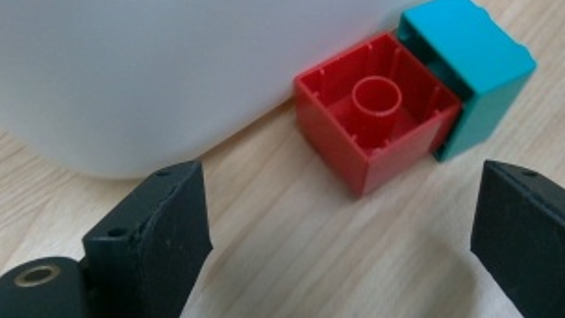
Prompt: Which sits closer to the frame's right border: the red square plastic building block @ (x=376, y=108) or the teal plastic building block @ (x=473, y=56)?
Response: the teal plastic building block

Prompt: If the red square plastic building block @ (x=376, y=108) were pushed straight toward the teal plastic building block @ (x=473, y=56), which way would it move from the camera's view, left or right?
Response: right

